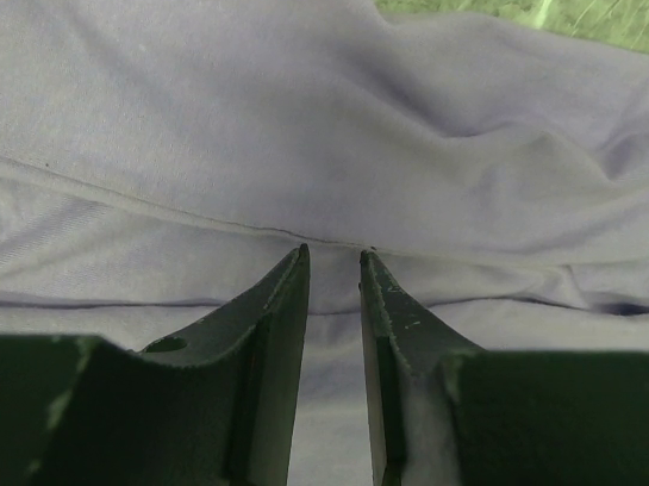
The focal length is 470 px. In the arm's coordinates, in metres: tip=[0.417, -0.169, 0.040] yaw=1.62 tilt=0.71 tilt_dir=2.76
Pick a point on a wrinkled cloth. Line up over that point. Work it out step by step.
Wrinkled cloth: at (201, 103)
Where the gripper would land: (316, 239)
Gap right in the image ≈ -0.036 m
Gap up in the image ≈ 0.049 m
Image right, in the arm's axes = (cos(yaw), sin(yaw)) = (cos(1.62), sin(1.62)) = (-0.049, 0.999)
Image up, in the arm's axes = (-sin(yaw), cos(yaw)) = (-0.999, -0.049)
Move = gap right * image right + gap up * image up = -0.036 * (-0.049, 0.999) + 0.049 * (-0.999, -0.049) = (-0.047, -0.038) m
Goal = tip + move = (0.417, -0.169) + (-0.047, -0.038) = (0.370, -0.207) m
Length of the move = sqrt((-0.047)^2 + (-0.038)^2) = 0.060 m
Lined up before moving (within 0.02 m)? 0.060 >= 0.02, so no
